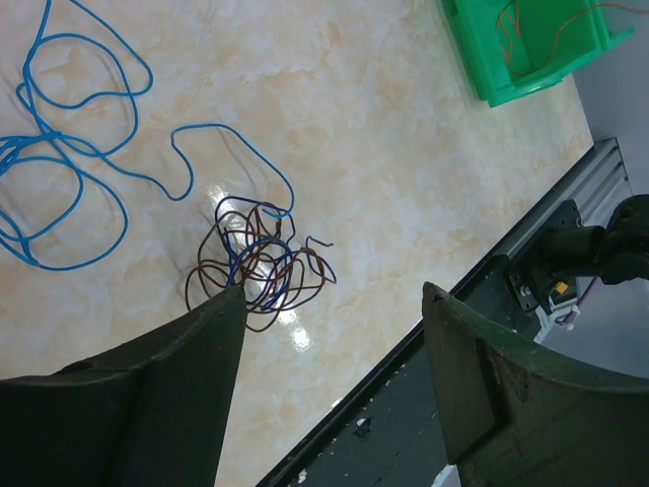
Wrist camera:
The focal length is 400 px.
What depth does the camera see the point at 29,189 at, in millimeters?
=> 224 mm
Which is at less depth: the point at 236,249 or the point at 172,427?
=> the point at 172,427
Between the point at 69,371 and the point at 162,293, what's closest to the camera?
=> the point at 69,371
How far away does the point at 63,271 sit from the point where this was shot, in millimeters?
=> 230 mm
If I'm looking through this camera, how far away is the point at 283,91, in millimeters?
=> 320 mm
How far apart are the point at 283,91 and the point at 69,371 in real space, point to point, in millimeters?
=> 289 mm
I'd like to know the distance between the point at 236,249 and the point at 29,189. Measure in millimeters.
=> 128 mm
